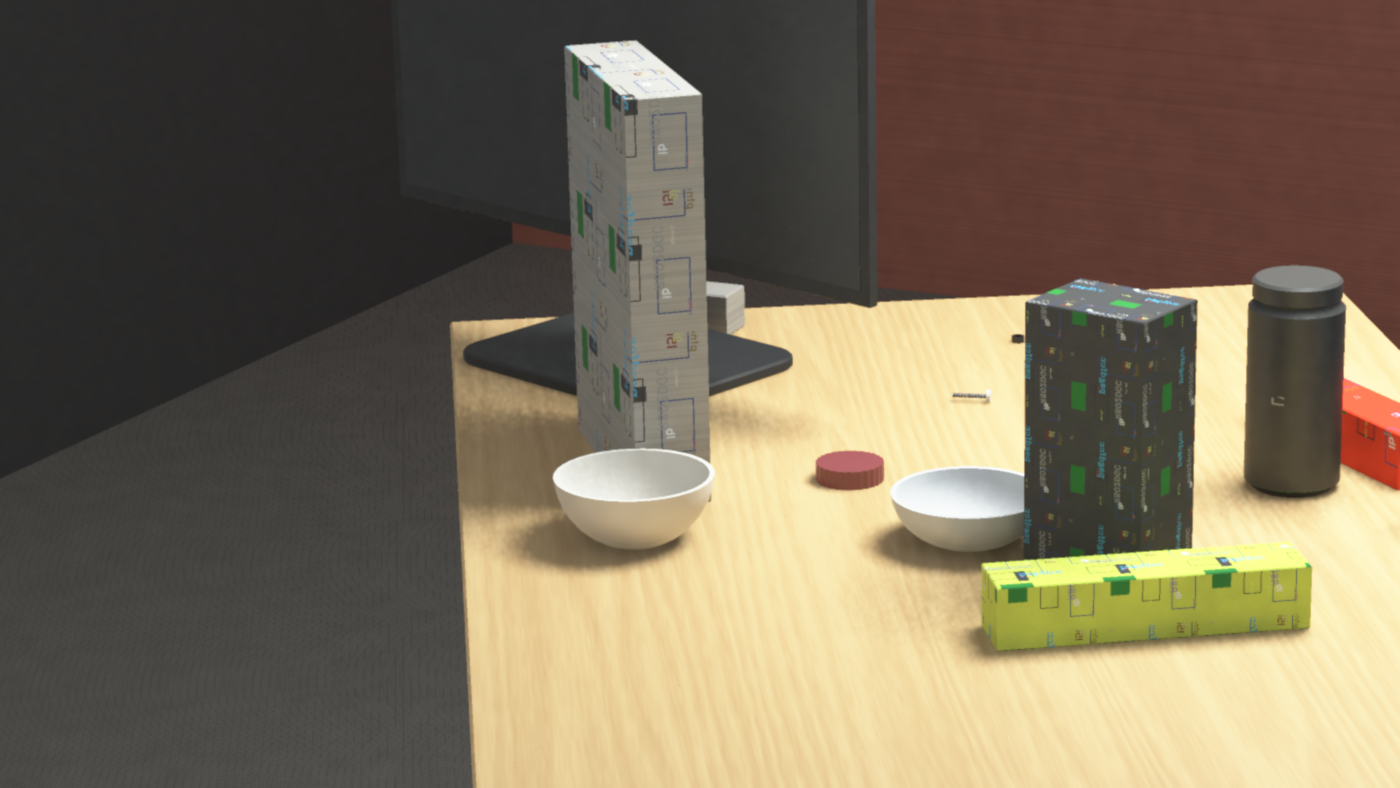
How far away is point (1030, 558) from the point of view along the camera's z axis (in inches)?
84.84

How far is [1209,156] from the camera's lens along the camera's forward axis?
5.85 metres

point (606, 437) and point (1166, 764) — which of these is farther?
point (606, 437)

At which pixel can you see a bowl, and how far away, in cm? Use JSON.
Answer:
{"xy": [962, 507], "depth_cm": 224.1}

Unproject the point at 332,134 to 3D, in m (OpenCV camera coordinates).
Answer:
(-0.653, -0.461, 6.005)

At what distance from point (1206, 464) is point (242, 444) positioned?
3.29 metres

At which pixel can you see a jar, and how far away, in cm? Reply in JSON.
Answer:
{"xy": [1294, 381], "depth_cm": 224.2}

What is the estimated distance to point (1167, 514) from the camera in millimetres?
2119

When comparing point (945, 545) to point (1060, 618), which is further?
point (945, 545)

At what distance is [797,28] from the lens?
93.94 inches

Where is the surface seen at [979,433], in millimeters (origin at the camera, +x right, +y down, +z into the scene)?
(200, 28, 2420)

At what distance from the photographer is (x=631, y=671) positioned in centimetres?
200.9

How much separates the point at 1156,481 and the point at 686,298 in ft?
1.14

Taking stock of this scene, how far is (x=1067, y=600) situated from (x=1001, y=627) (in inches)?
1.68

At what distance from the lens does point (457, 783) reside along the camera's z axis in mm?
4160

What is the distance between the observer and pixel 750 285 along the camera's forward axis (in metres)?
6.27

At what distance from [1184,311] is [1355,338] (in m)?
0.57

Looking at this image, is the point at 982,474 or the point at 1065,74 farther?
the point at 1065,74

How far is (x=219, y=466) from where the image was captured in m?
5.34
